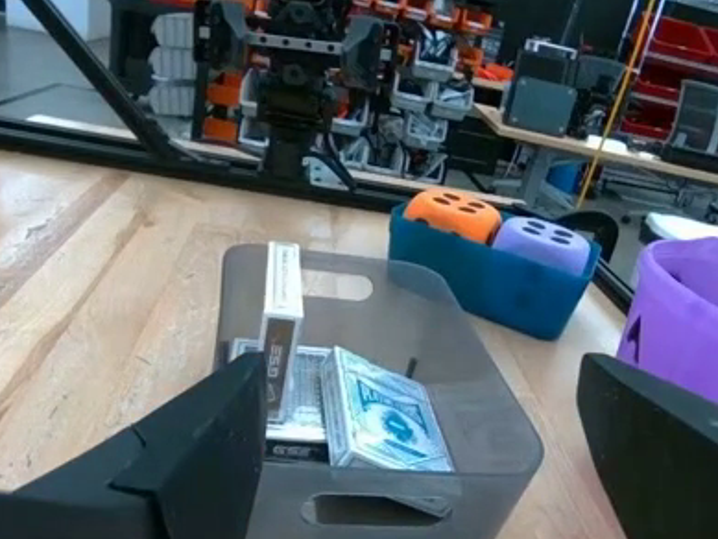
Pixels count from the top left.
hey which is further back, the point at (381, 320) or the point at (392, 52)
the point at (392, 52)

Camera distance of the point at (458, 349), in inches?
12.5 in

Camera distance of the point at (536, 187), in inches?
111.3 in

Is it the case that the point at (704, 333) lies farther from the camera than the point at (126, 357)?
no

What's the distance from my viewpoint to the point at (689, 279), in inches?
15.2 in

